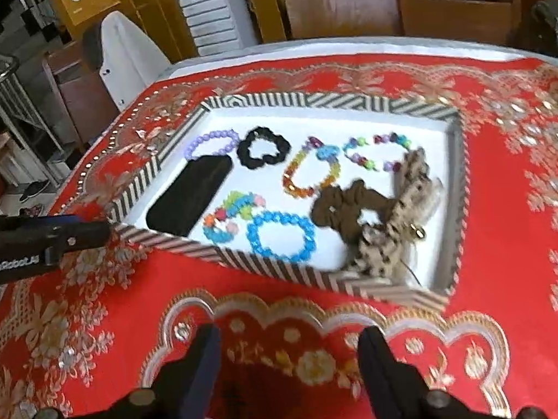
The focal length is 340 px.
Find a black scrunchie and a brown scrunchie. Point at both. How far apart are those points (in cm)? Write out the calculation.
Black scrunchie: pixel (260, 132), depth ≈ 38.4 cm
Brown scrunchie: pixel (335, 209), depth ≈ 29.0 cm
Offset in the image plane ≈ 12.7 cm
Depth offset = 38.4 − 29.0 = 9.4 cm
Straight-line distance = √(offset in the image plane² + depth offset²) = √(12.7² + 9.4²) = 15.8 cm
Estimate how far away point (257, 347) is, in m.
0.244
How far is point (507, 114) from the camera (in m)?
0.343
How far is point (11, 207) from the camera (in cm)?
208.4
